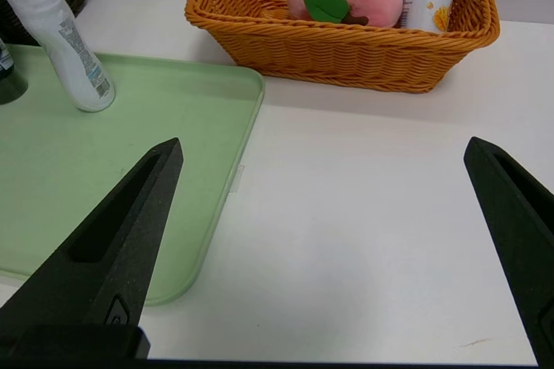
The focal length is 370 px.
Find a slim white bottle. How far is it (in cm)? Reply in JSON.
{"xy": [34, 4], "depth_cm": 30.0}
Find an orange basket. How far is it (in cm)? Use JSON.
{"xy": [392, 59], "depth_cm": 35.0}
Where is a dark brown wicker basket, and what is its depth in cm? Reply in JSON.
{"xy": [6, 24], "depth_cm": 43.3}
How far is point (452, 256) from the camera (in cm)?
28.3
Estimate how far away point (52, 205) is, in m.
0.319
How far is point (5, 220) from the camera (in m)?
0.309
